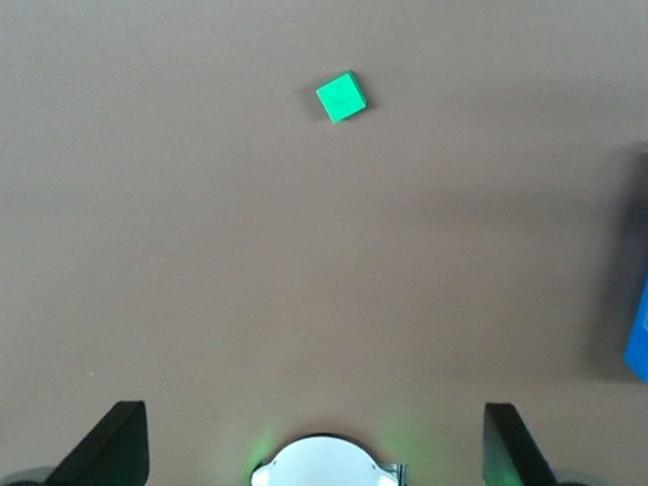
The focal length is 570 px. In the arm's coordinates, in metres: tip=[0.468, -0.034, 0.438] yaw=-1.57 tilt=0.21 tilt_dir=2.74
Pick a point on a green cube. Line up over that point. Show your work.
Green cube: at (340, 96)
Spot straight below the gripper: (375, 169)
Offset right in the picture ≈ -0.032 m
Offset up in the picture ≈ 0.072 m
Picture right, in the arm's axes = (cos(yaw), sin(yaw)) = (cos(-1.57), sin(-1.57)) = (0.001, -1.000)
Picture up, in the arm's axes = (-sin(yaw), cos(yaw)) = (1.000, 0.001)
Move = offset right × picture right + offset up × picture up = -0.032 × (0.001, -1.000) + 0.072 × (1.000, 0.001) = (0.072, 0.032) m
Goal = tip + move = (0.468, -0.034) + (0.072, 0.032) = (0.540, -0.002) m
Distance to move = √(0.072² + 0.032²) = 0.079 m
Lined up before moving (within 0.02 m)? 0.079 ≥ 0.02, so no
